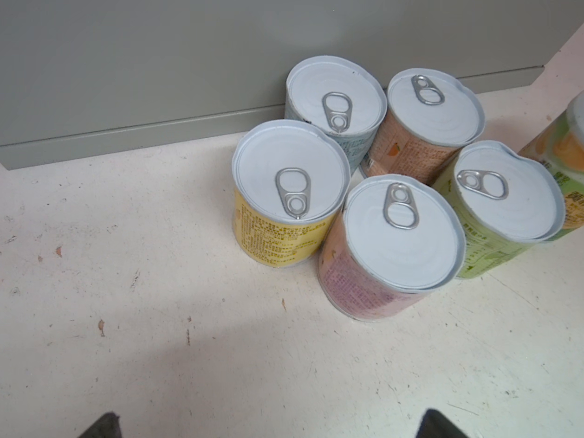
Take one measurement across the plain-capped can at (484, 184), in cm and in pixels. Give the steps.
Physical size ≈ 7.5 cm
Edges: (465, 147), (520, 253)
Size in the image = √((520 - 465)² + (253 - 147)²) = 119 px
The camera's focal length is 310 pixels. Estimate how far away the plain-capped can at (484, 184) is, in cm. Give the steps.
Distance = focal length · physical size / size in the image = 310 · 7.5 / 119 = 19.5 cm
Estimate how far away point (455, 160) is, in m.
0.213
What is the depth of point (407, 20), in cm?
24.2
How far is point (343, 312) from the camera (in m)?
0.223
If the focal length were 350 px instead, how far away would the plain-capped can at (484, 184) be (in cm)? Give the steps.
Distance = focal length · physical size / size in the image = 350 · 7.5 / 119 = 22.1 cm
